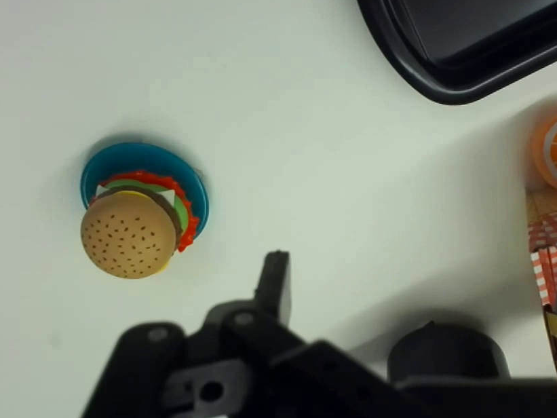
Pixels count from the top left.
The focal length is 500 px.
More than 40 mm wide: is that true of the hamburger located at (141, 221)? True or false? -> true
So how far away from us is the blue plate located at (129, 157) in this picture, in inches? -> 14.6 in
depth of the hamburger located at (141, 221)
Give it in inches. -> 13.4 in
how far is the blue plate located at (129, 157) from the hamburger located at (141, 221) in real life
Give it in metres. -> 0.059 m
